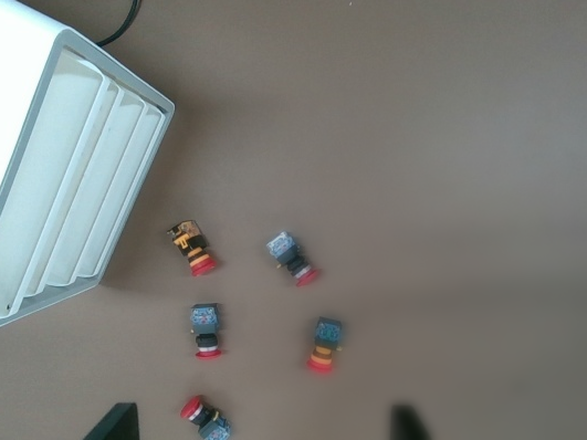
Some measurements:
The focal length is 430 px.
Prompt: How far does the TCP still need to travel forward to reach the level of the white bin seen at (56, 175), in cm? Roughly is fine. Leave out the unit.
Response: 24

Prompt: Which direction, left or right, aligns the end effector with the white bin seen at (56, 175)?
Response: left

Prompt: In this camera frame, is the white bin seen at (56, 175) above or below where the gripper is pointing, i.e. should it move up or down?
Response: up

